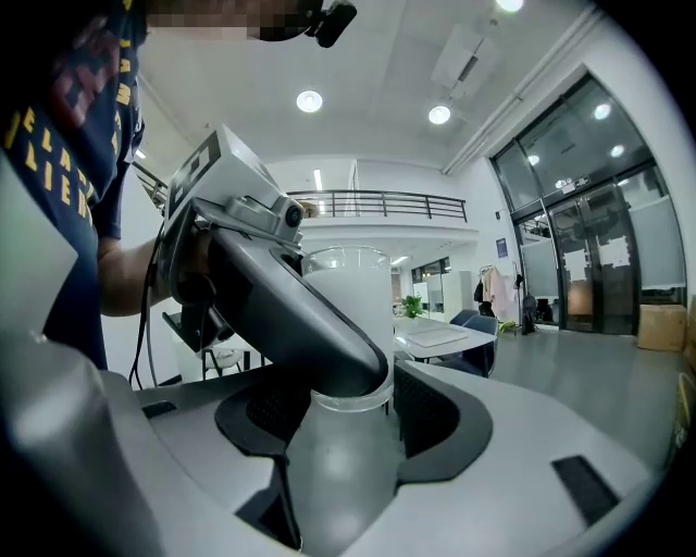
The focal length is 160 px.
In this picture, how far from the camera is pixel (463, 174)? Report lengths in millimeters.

4111

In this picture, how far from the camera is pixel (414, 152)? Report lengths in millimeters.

4219

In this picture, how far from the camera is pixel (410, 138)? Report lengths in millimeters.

4144

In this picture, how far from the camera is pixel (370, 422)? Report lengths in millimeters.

1234

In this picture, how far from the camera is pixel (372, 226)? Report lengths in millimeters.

3728

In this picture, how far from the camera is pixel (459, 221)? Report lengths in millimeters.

3965

